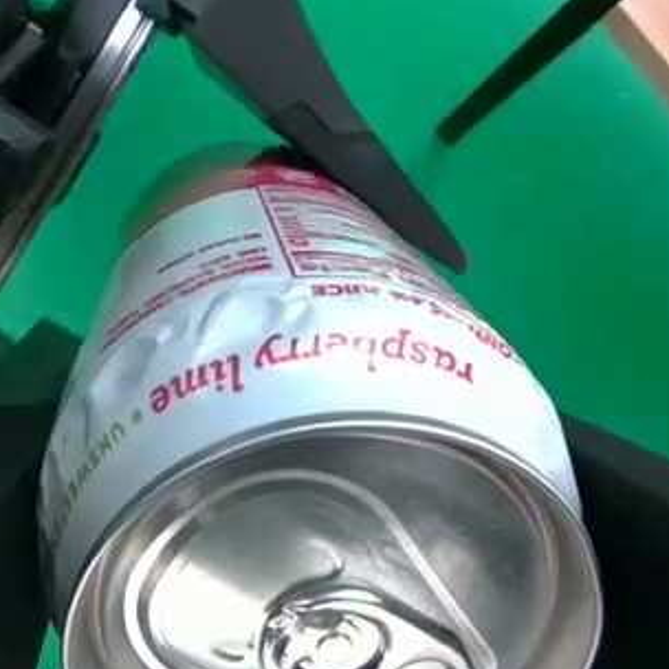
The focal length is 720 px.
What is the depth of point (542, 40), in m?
0.235
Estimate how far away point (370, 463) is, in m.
0.067
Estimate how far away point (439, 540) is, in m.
0.070
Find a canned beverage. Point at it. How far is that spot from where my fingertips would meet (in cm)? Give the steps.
Where the fingertips would meet: pixel (309, 433), depth ≈ 10.9 cm
Canned beverage: pixel (320, 551), depth ≈ 7.0 cm
Ahead = object depth - fingertip depth = 7.0 - 10.9 = -3.9 cm
Right of the fingertips ≈ -0.3 cm
Down from the fingertips ≈ 0.5 cm
Distance = √(ahead² + right² + down²) = √((-3.9)² + (-0.3)² + 0.5²) = 3.9 cm
